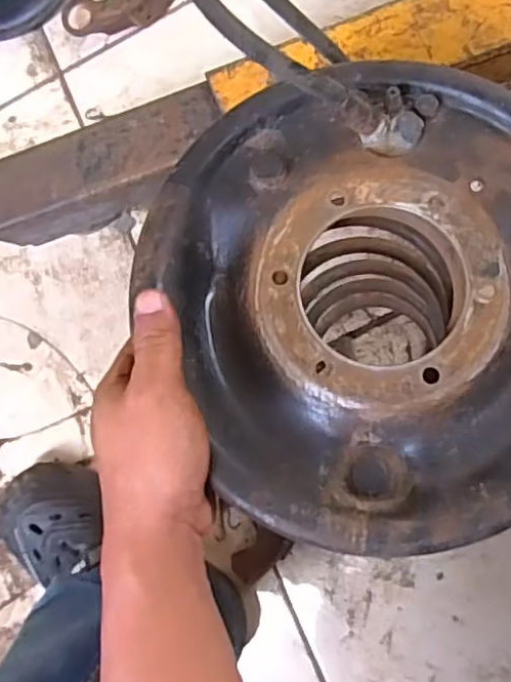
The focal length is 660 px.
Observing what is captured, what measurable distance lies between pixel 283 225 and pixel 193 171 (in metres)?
0.06

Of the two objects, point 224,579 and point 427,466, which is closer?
point 427,466

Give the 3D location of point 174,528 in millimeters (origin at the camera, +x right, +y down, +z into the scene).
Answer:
(-36, 86, 327)

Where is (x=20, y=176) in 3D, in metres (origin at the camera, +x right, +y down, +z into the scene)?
(-0.194, -0.139, 0.573)

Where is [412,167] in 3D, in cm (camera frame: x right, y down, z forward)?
(9.1, -10.1, 37.0)

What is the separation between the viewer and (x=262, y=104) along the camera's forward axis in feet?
1.27

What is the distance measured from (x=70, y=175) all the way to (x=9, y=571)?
1.470ft

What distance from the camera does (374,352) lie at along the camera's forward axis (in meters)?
0.66

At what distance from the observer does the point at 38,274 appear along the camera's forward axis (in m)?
0.76

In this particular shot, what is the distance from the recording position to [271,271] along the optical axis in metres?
0.37

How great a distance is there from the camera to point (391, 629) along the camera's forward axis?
25.82 inches

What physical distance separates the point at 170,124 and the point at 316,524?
35.3 cm

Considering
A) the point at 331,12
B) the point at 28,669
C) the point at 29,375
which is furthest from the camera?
the point at 29,375

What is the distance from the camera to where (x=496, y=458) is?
33.5 cm

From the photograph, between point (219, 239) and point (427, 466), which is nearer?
point (427, 466)

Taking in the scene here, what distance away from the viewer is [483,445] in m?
0.34

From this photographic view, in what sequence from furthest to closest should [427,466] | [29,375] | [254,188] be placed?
[29,375] > [254,188] > [427,466]

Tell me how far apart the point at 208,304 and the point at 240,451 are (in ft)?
0.29

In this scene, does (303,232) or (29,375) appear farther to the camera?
(29,375)

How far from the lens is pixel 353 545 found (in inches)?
12.80

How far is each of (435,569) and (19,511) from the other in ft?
1.34

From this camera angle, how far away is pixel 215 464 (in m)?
0.34

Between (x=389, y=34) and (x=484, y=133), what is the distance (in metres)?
0.17
